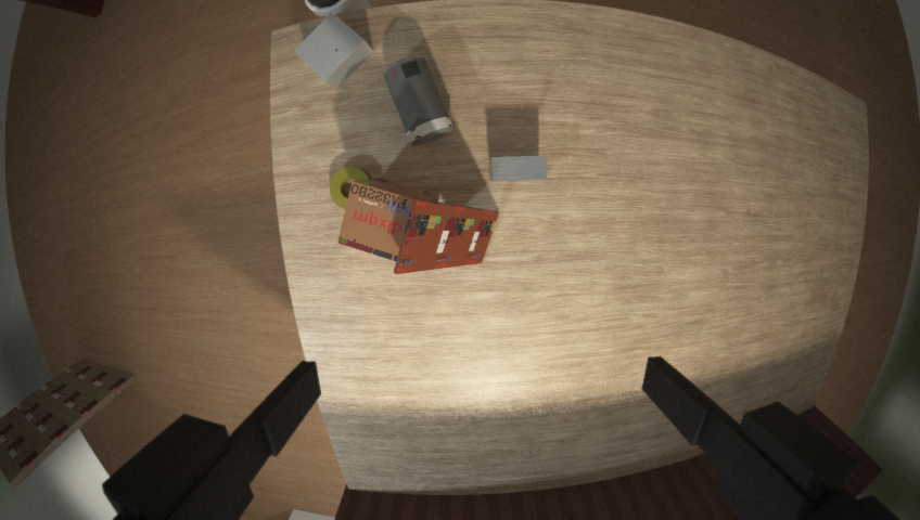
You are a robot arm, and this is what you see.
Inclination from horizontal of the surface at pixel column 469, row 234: 57 deg
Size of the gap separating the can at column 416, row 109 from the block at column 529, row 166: 68 millimeters
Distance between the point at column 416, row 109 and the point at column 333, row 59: 156 millimeters
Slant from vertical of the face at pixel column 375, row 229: 90 deg
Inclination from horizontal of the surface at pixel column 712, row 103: 0 deg
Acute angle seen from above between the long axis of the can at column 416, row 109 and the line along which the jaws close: 69 deg
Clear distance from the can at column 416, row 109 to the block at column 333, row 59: 56 millimeters
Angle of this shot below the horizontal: 75 deg
